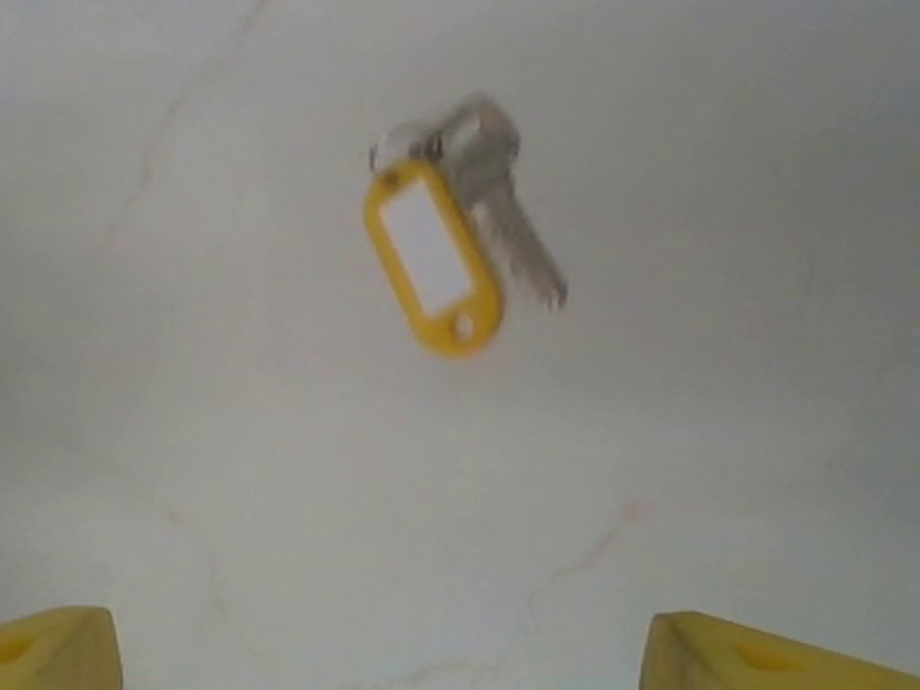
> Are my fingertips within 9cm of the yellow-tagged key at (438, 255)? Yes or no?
no
